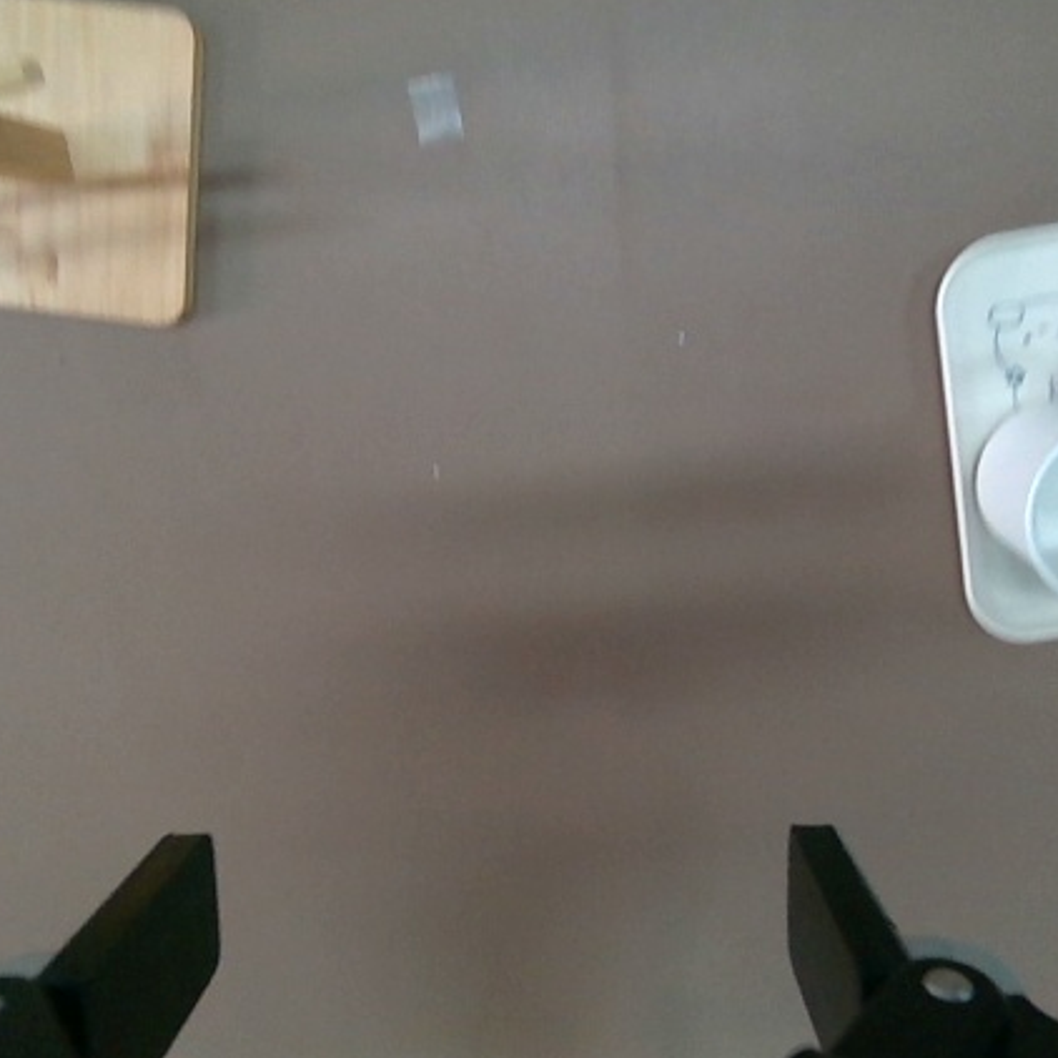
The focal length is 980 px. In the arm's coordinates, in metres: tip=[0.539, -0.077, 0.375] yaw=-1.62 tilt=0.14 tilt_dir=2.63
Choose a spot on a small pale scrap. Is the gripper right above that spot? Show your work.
Small pale scrap: at (437, 104)
Going straight down, the gripper lands at: (594, 449)
Offset right in the image ≈ -0.079 m
Offset up in the image ≈ 0.182 m
Image right, in the arm's axes = (cos(yaw), sin(yaw)) = (cos(-1.62), sin(-1.62)) = (-0.049, -0.999)
Image up, in the arm's axes = (-sin(yaw), cos(yaw)) = (0.999, -0.049)
Move = offset right × image right + offset up × image up = -0.079 × (-0.049, -0.999) + 0.182 × (0.999, -0.049) = (0.186, 0.070) m
New position = tip + move = (0.539, -0.077) + (0.186, 0.070) = (0.725, -0.007) m
Distance to move = √(0.186² + 0.070²) = 0.199 m
Lined up (within 0.02 m)? 0.199 ≥ 0.02, so no
